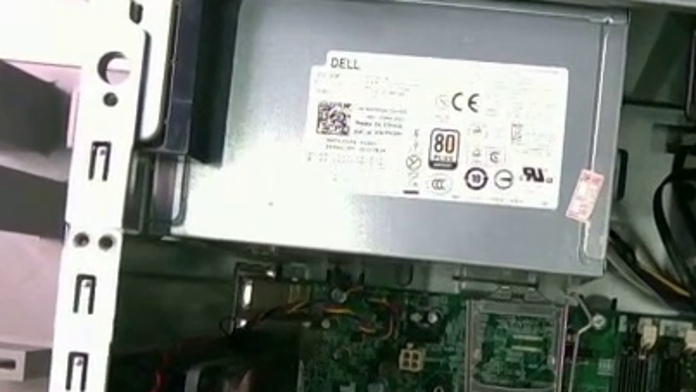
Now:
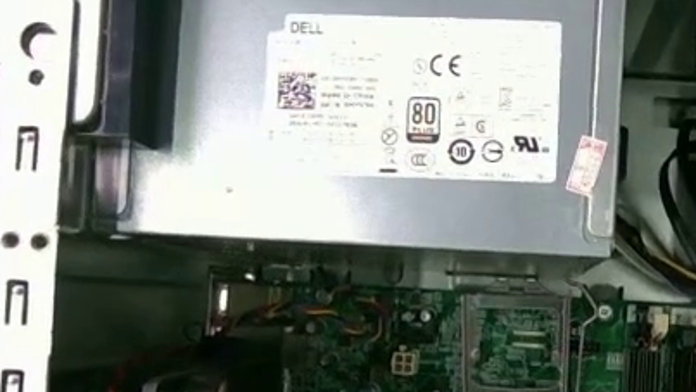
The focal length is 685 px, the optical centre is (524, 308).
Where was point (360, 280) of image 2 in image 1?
[372, 281]
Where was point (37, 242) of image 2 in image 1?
[104, 242]
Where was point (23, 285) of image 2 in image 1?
[91, 279]
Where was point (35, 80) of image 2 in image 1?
[109, 101]
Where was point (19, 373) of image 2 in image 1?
[84, 356]
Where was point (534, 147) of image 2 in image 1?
[540, 177]
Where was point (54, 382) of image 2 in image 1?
[112, 365]
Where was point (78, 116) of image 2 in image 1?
[144, 134]
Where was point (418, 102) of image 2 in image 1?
[440, 133]
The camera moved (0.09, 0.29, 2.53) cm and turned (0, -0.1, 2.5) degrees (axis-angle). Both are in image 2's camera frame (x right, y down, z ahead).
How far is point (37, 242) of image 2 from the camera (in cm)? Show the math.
Match in image 1: (104, 242)
Lens distortion: too large to triangulate
Estimated depth ~ 16.5 cm
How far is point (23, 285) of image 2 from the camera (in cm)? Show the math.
Match in image 1: (91, 279)
Lens distortion: too large to triangulate
Estimated depth ~ 16.5 cm
